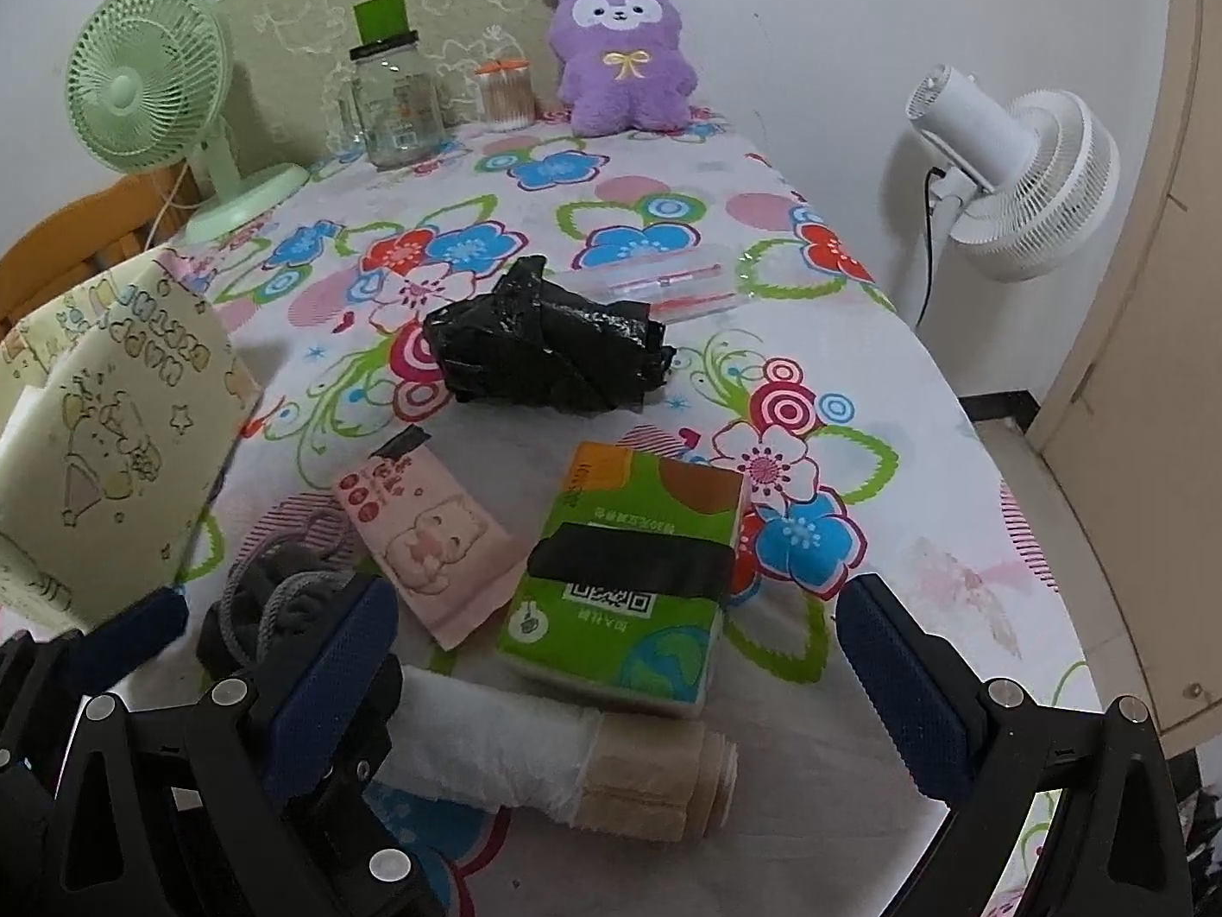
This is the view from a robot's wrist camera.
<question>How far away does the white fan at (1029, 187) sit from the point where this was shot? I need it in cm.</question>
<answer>~42.0cm.</answer>
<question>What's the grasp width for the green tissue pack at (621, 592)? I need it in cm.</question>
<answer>~5.4cm.</answer>
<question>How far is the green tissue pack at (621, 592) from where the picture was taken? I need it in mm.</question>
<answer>~132mm.</answer>
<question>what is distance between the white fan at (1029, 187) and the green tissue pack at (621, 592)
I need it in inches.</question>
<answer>~25.0in.</answer>
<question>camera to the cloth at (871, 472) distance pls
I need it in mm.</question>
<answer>~179mm.</answer>
